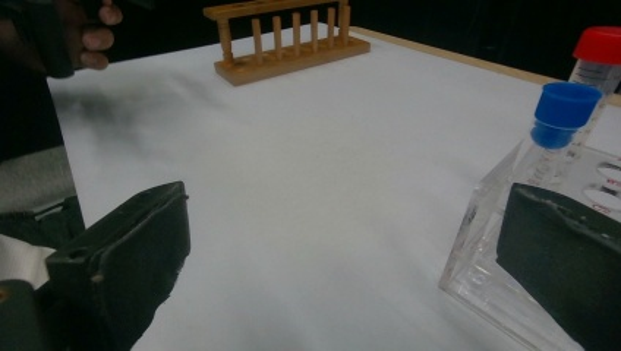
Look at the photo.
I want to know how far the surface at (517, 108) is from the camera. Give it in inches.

Looks like 14 in.

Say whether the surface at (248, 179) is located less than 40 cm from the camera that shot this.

yep

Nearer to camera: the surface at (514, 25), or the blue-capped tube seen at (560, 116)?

It's the blue-capped tube seen at (560, 116).

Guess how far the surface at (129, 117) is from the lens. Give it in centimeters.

Somewhere near 35 cm.

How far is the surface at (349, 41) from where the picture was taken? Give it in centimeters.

Looks like 52 cm.

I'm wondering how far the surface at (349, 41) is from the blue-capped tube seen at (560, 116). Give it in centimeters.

roughly 46 cm

